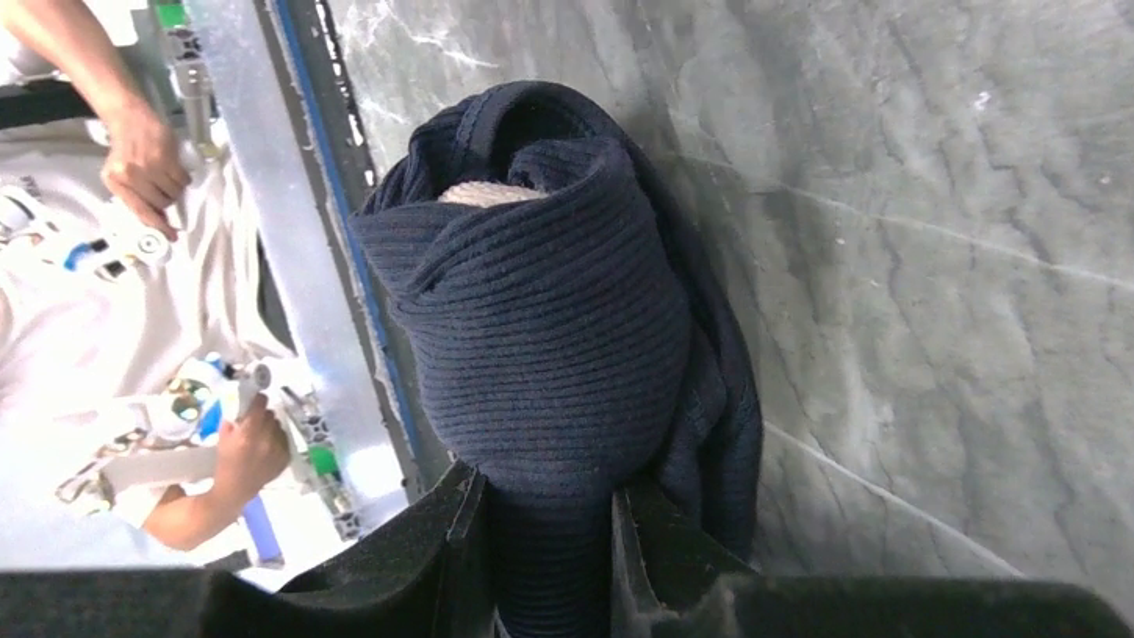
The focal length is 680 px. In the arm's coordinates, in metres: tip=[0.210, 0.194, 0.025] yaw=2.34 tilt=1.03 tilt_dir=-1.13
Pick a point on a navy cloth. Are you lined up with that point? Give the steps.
Navy cloth: at (565, 316)
Where the gripper would land if lowered vertically: (630, 427)
Offset right in the picture ≈ 0.027 m, after correcting for the viewing angle (in raw pixels, the point is left of the landing spot)
Offset up in the picture ≈ 0.051 m
Picture right, in the arm's axes = (cos(yaw), sin(yaw)) = (cos(2.34), sin(2.34)) = (-0.696, 0.718)
Picture up, in the arm's axes = (-sin(yaw), cos(yaw)) = (-0.718, -0.696)
Move = offset right × picture right + offset up × picture up = 0.027 × (-0.696, 0.718) + 0.051 × (-0.718, -0.696) = (-0.055, -0.016) m
Target = tip + move = (0.210, 0.194) + (-0.055, -0.016) = (0.155, 0.178) m
Distance to move = √((-0.055)² + (-0.016)²) = 0.057 m
Lined up (within 0.02 m)? 0.057 ≥ 0.02, so no
